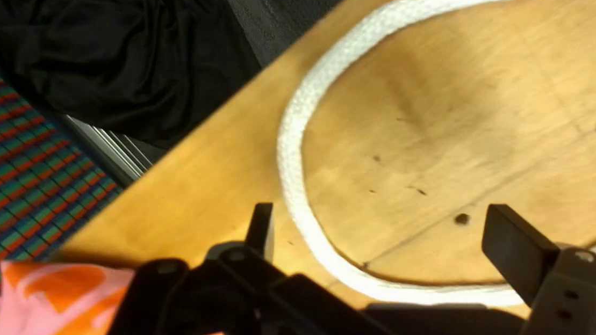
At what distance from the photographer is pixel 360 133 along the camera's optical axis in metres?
0.233

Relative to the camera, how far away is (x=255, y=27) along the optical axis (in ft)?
3.746

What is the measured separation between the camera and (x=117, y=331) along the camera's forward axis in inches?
3.40

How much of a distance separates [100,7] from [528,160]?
3.807 feet

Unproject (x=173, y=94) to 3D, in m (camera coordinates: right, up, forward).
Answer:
(-0.378, 0.223, 1.201)

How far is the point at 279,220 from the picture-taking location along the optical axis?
0.265m

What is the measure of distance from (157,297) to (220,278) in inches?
0.73

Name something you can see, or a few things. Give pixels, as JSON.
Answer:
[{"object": "thick white rope", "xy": [290, 155]}]

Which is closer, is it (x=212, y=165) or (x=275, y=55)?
(x=212, y=165)

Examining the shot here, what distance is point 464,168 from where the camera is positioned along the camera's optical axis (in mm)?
237

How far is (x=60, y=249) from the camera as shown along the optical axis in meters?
0.296

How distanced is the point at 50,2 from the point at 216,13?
44.1cm

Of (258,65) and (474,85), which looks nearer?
(474,85)

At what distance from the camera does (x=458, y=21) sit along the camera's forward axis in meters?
0.201

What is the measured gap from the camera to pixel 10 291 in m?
0.258

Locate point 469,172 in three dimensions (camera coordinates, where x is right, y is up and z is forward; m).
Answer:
(0.104, -0.003, 0.237)

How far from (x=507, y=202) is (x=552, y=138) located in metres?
0.047

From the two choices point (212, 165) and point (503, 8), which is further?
point (212, 165)
